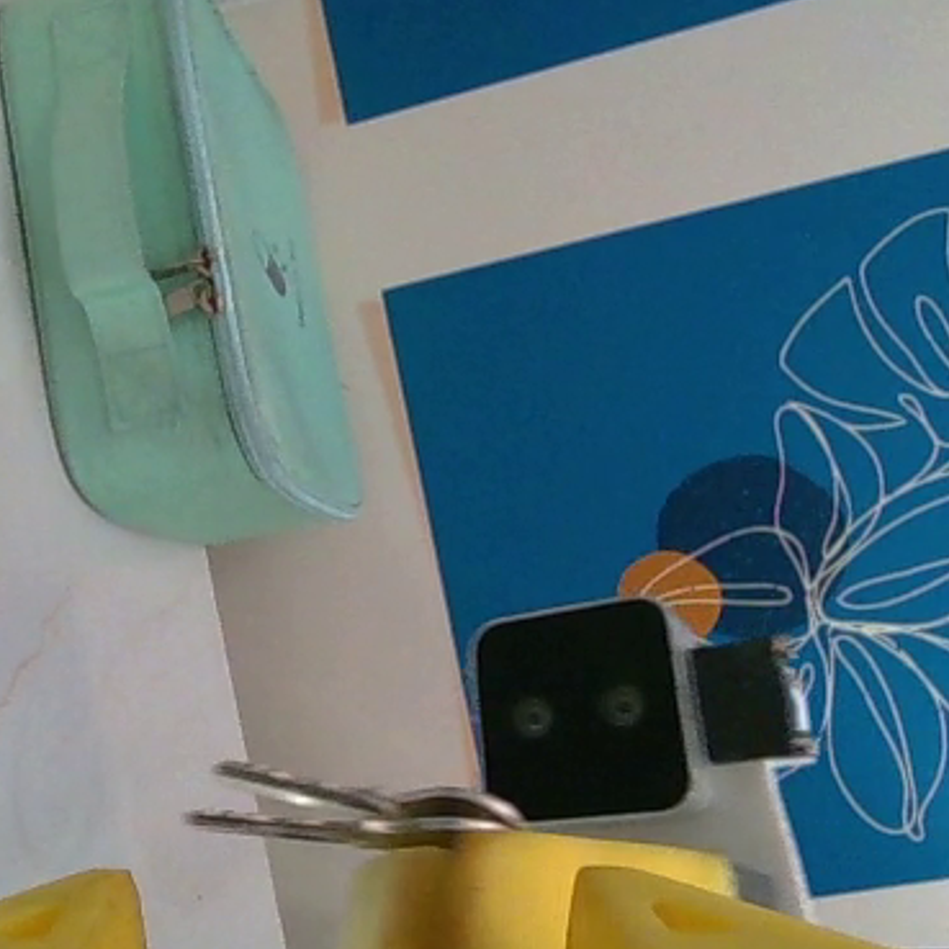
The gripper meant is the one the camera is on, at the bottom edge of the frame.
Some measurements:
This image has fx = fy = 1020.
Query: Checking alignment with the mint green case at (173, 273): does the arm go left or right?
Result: The mint green case at (173, 273)? left.
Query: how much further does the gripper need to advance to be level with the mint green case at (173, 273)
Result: 35.3 cm ahead.
